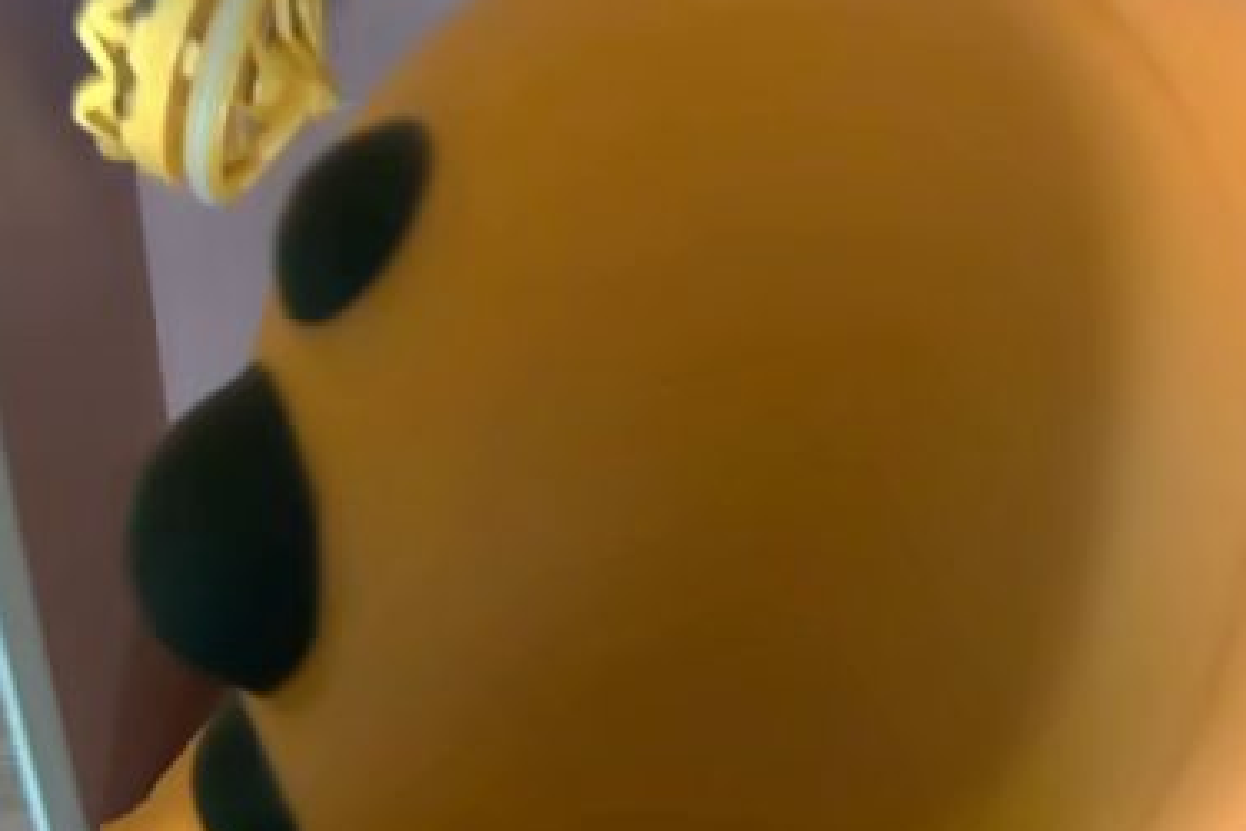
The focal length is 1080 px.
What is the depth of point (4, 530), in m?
0.173
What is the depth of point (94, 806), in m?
0.208
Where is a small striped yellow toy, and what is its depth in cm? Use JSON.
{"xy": [201, 31], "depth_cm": 17.1}
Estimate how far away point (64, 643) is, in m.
0.193
